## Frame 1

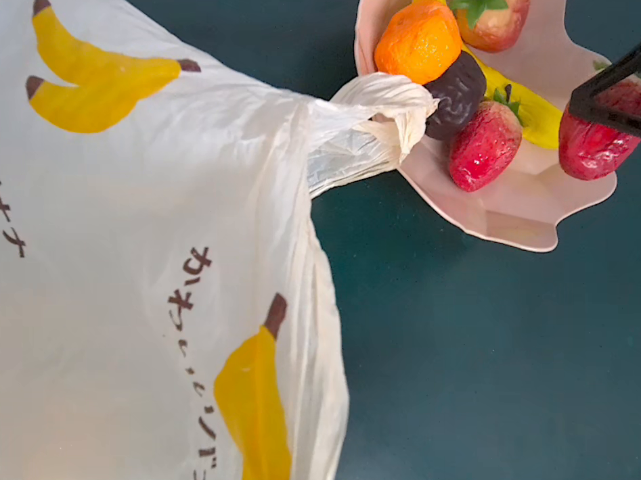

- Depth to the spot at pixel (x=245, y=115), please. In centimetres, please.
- It's 11.5 centimetres away.
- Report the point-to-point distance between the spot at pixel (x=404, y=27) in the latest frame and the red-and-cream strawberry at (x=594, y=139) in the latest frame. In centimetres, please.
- It's about 14.6 centimetres.
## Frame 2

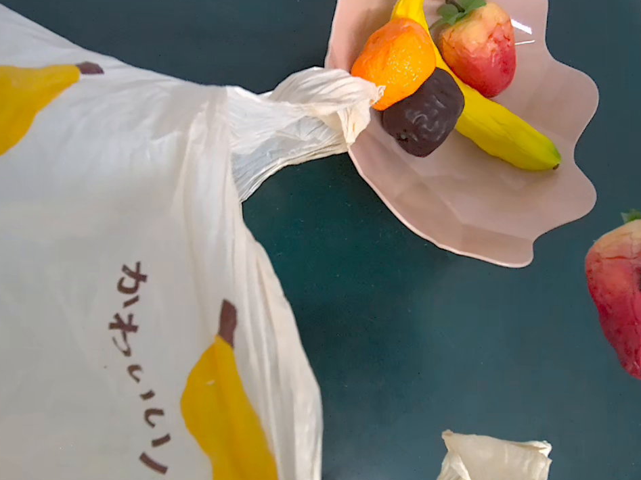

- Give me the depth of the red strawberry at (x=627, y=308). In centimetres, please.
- I'd estimate 21.4 centimetres.
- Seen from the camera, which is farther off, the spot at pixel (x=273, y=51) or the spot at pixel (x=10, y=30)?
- Looks like the spot at pixel (x=273, y=51).
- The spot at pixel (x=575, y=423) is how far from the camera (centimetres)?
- About 40.4 centimetres from the camera.
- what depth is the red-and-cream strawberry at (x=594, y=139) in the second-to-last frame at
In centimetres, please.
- Estimated at 30.6 centimetres.
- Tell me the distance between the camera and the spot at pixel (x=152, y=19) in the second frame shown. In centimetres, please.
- It's roughly 33.7 centimetres from the lens.
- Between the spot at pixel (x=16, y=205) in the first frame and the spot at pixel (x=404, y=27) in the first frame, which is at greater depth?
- My answer is the spot at pixel (x=404, y=27) in the first frame.
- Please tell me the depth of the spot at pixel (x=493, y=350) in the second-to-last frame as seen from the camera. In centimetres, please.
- About 38.9 centimetres from the camera.
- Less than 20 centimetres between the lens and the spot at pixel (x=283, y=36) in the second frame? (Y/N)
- N
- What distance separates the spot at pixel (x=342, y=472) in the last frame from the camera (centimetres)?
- About 30.8 centimetres from the camera.
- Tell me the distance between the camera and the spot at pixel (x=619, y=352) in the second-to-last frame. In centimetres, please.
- The depth is 45.2 centimetres.
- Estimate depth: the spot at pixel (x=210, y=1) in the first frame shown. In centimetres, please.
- Roughly 35.4 centimetres from the viewpoint.
